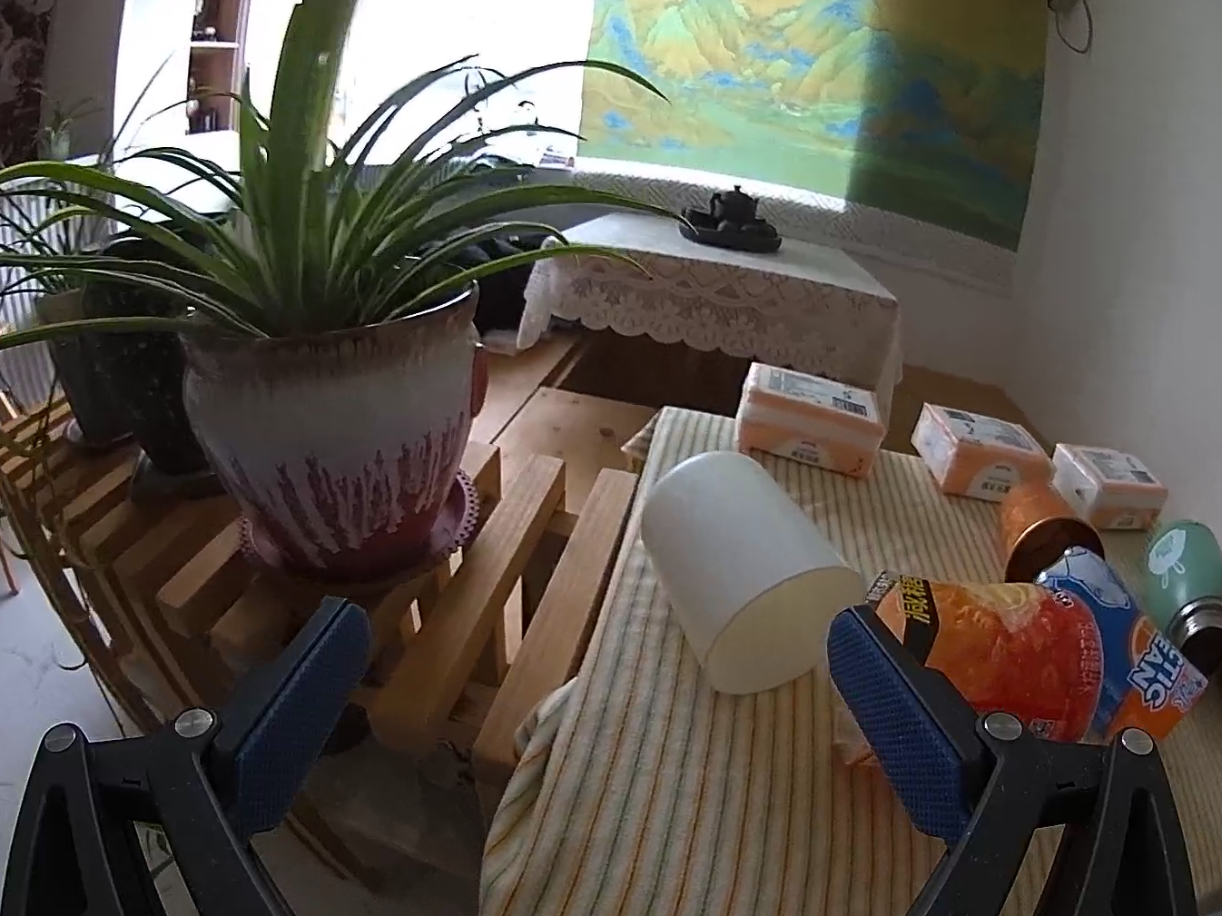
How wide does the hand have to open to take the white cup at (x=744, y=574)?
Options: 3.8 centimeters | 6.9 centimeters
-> 6.9 centimeters
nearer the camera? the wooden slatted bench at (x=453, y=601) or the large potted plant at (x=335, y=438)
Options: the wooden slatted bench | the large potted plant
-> the large potted plant
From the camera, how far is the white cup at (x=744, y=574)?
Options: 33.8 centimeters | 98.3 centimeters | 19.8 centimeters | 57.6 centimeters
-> 19.8 centimeters
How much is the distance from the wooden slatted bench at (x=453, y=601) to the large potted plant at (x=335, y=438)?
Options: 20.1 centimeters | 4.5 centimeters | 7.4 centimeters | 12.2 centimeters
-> 12.2 centimeters
